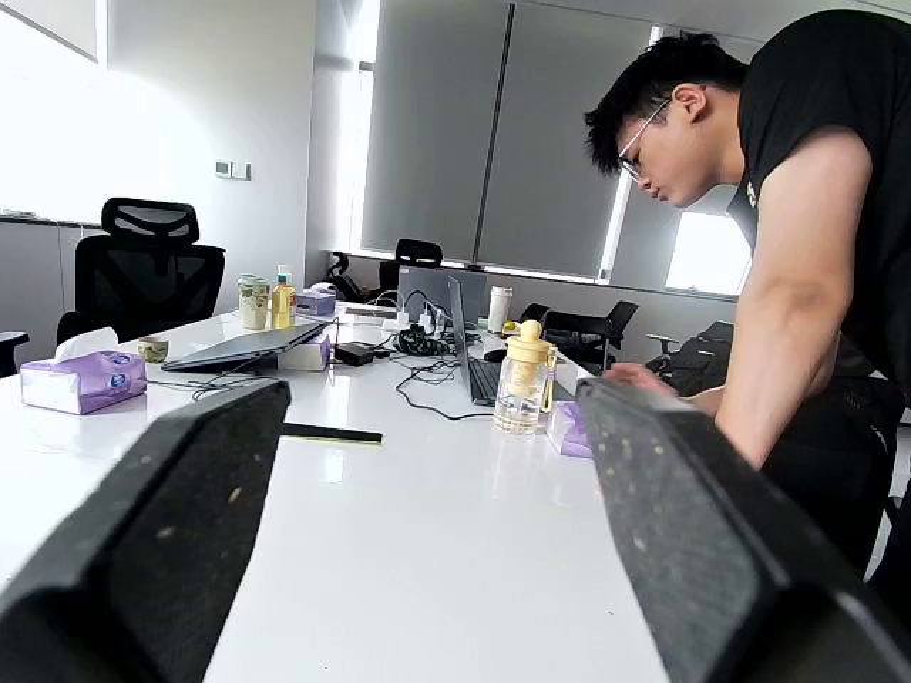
> Tell me if the bottle at pixel column 523, row 376 is wider than 20 cm. Yes or no?
No
> How much length does the bottle at pixel column 523, row 376 have, in cm?
18.5
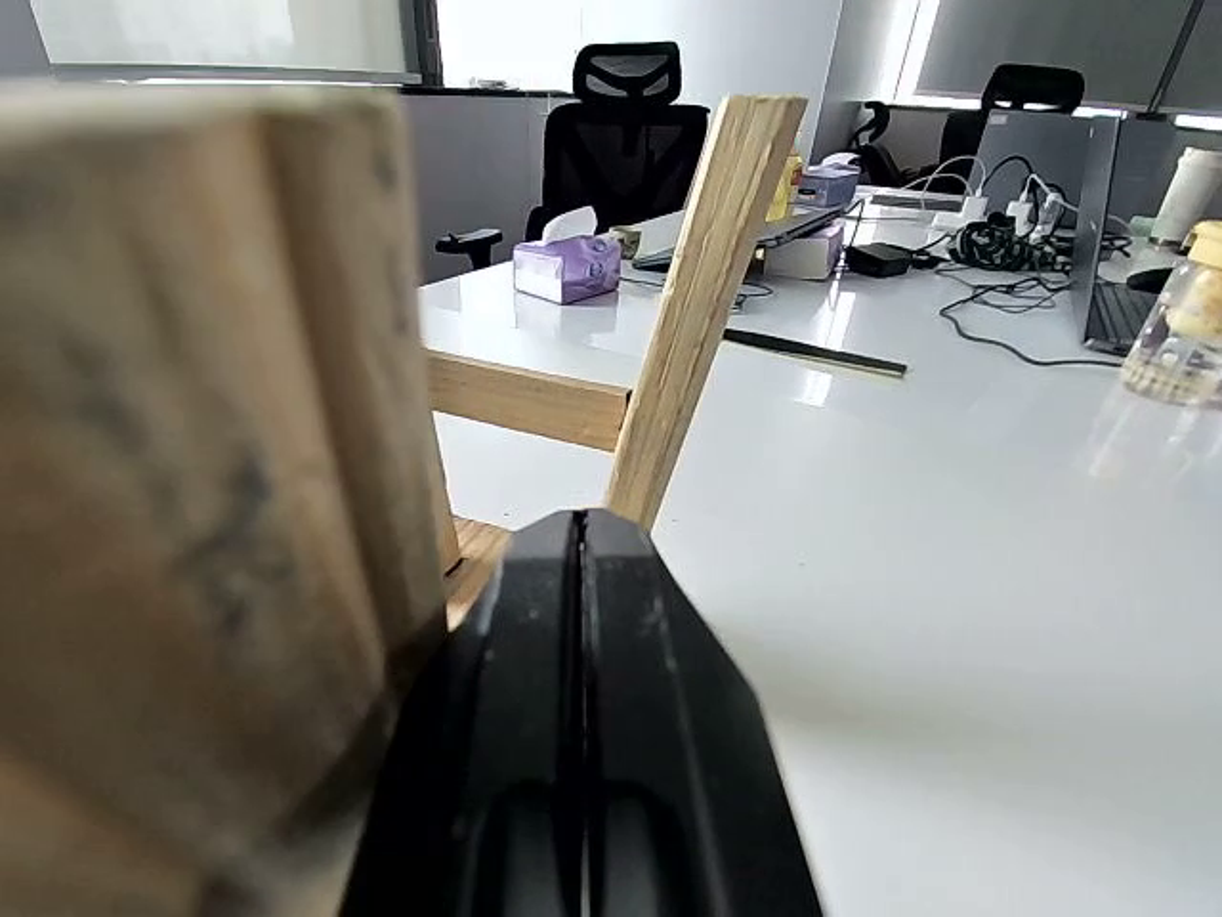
> Tell me if the purple tissue box at pixel column 569, row 268 is wider than 5 cm. Yes or no?
Yes
> How much length does the purple tissue box at pixel column 569, row 268 have, in cm?
14.2
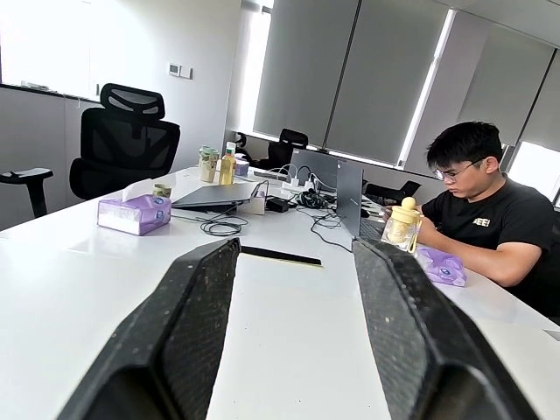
> Tell me if the purple box at pixel column 144, row 213 is wider than 3 cm. Yes or no?
Yes
